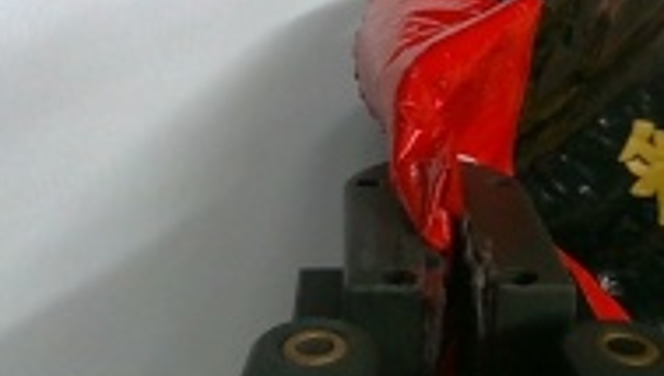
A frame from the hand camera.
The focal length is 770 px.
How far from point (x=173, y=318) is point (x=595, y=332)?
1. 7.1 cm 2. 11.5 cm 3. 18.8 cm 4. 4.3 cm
1.
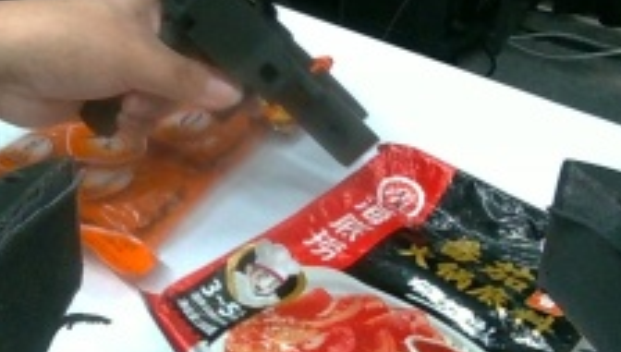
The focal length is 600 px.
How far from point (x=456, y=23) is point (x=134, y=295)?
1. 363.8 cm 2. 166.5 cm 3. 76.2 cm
2.
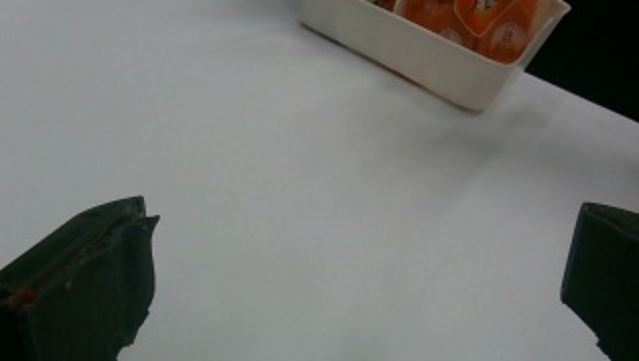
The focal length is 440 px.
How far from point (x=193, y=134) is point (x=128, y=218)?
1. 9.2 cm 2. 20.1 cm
2.
